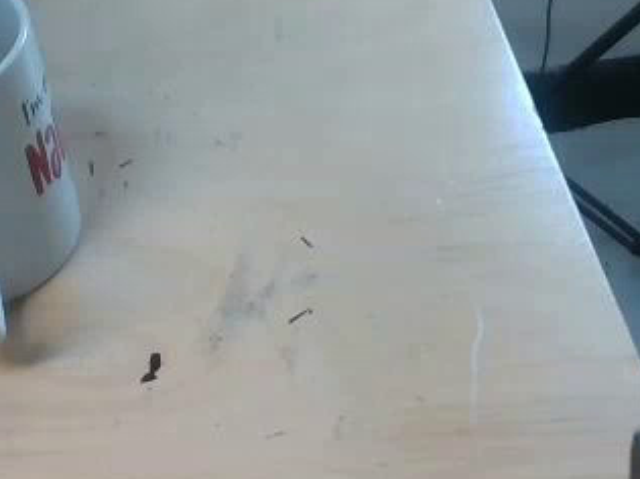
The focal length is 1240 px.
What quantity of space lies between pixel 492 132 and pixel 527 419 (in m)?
0.142

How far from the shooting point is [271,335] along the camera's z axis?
1.429 feet

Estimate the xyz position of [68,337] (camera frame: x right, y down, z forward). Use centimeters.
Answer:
(-9.0, 3.5, 43.9)

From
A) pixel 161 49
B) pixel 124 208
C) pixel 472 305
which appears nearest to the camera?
pixel 472 305

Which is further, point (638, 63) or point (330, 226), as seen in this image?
point (638, 63)

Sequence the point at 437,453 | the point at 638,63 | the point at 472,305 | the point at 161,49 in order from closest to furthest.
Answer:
the point at 437,453, the point at 472,305, the point at 161,49, the point at 638,63

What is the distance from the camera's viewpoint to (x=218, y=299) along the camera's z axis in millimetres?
449

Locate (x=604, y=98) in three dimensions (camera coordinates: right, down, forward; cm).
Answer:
(35.9, -17.9, 161.7)

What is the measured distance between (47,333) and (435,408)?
14.1 cm

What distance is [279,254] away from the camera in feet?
1.520

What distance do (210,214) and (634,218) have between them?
113.2cm

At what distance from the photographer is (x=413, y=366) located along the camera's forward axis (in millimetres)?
423

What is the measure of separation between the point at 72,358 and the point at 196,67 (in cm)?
16.8

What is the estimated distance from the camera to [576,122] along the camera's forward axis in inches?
64.32

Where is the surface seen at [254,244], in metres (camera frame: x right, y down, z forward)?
(-0.025, 0.002, 0.468)

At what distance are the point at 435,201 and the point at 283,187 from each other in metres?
0.060

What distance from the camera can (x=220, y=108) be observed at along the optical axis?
52.6cm

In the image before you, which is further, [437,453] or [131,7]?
[131,7]

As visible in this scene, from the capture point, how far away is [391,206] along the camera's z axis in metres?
0.479

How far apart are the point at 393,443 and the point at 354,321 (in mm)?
54

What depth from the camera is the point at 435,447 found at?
39.9cm

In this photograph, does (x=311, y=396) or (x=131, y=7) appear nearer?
(x=311, y=396)

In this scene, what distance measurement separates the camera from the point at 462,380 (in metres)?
0.418
